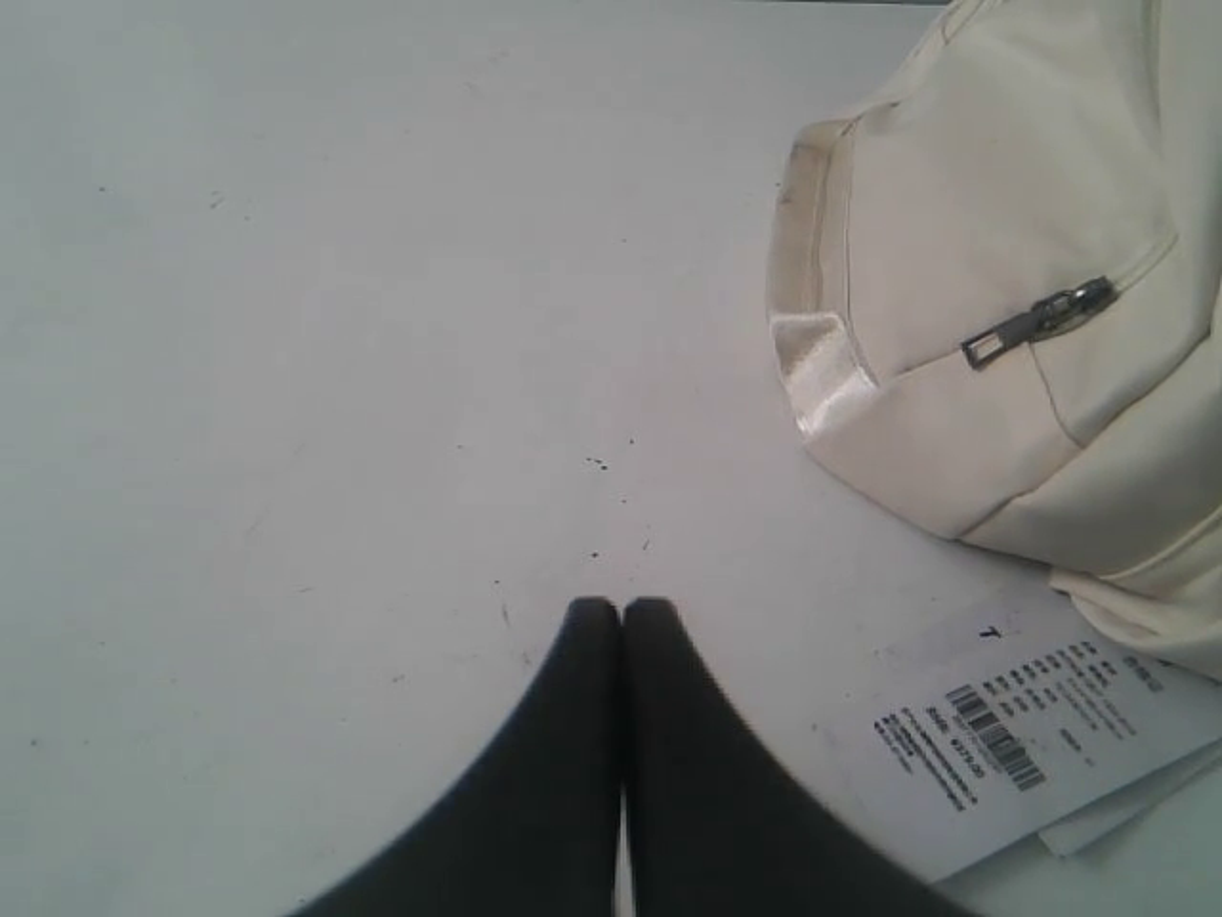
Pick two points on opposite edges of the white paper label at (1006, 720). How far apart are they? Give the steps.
Physical size ≈ 4.3 cm
Opposite edges: (954, 617), (1058, 821)
Apparent size = √((1058 − 954)² + (821 − 617)²) = 229 px
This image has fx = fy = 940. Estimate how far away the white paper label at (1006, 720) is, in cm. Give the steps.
Distance = focal length × physical size ÷ apparent size = 940 × 4.3 ÷ 229 = 17.7 cm
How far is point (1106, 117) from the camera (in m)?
0.189
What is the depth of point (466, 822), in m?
0.070
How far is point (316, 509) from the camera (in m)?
0.215
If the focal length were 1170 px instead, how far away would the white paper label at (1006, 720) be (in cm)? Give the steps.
Distance = focal length × physical size ÷ apparent size = 1170 × 4.3 ÷ 229 = 22.0 cm
